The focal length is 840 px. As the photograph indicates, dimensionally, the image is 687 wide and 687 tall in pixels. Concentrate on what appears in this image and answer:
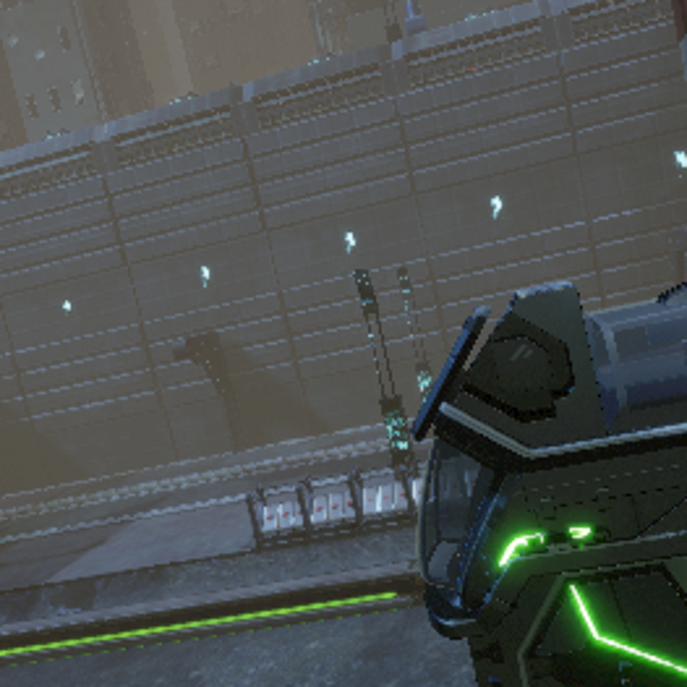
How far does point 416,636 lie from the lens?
14659 mm

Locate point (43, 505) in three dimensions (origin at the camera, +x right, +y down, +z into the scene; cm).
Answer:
(-1133, 625, 3160)

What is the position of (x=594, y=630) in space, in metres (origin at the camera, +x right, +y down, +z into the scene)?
(2.57, 2.96, 8.25)

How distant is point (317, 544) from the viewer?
18475 millimetres

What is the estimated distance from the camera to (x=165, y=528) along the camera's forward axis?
2289 centimetres

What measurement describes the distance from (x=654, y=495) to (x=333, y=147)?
26.3 metres

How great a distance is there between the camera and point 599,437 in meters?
7.74

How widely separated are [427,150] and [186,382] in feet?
43.6

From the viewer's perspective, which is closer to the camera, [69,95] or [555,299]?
[555,299]

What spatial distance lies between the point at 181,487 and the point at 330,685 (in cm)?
1624

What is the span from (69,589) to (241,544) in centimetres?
431

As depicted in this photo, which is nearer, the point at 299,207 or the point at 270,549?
the point at 270,549

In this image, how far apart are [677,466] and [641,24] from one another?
26747 millimetres

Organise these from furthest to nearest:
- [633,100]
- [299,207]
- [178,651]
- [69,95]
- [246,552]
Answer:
[69,95]
[299,207]
[633,100]
[246,552]
[178,651]

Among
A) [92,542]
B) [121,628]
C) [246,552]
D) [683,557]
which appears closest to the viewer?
[683,557]

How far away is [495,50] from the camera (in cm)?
3126

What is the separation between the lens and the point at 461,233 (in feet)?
105

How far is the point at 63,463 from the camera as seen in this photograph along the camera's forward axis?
36.0 meters

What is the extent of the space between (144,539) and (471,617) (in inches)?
615

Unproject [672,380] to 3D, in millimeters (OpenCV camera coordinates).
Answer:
(3977, 474, 9947)

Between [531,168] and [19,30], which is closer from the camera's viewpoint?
[531,168]

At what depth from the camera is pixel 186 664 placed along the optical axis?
1575cm

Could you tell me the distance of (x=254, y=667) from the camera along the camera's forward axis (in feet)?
48.9
